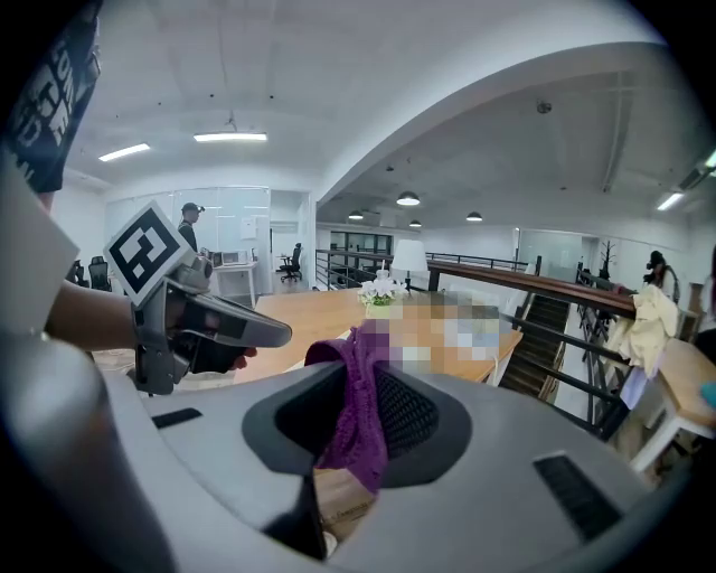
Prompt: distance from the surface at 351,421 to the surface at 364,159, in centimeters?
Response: approx 232.0 cm

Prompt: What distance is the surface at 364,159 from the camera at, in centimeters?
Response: Roughly 180.1 cm from the viewpoint.

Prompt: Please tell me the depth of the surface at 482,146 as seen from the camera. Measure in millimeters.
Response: Around 2338 mm.

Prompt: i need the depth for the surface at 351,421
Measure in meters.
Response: Depth: 0.086 m.

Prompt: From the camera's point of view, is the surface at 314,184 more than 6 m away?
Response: no

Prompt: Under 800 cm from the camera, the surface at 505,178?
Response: yes

